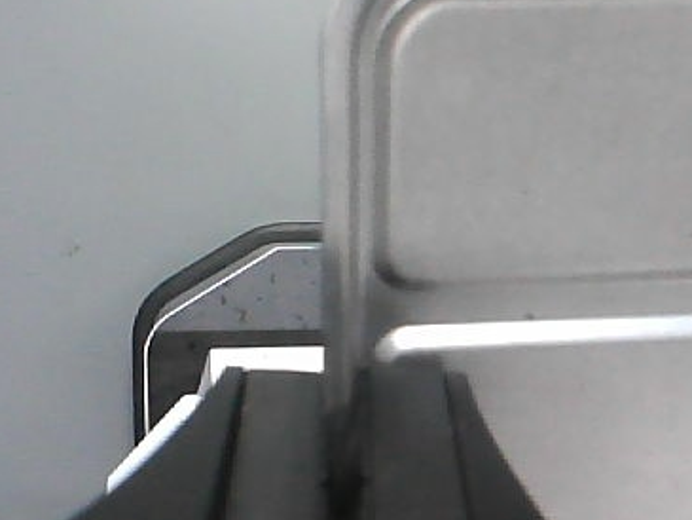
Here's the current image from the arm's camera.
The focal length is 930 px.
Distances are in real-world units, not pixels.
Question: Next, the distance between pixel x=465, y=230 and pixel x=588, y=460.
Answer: Roughly 1.6 inches.

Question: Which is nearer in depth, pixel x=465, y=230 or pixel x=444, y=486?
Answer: Pixel x=444, y=486.

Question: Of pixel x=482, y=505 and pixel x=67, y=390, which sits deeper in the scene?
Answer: Pixel x=67, y=390.

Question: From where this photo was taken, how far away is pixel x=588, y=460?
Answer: Roughly 5.6 inches.

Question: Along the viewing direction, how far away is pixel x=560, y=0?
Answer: Roughly 5.2 inches.

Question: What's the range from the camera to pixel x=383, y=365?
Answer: Roughly 4.9 inches.

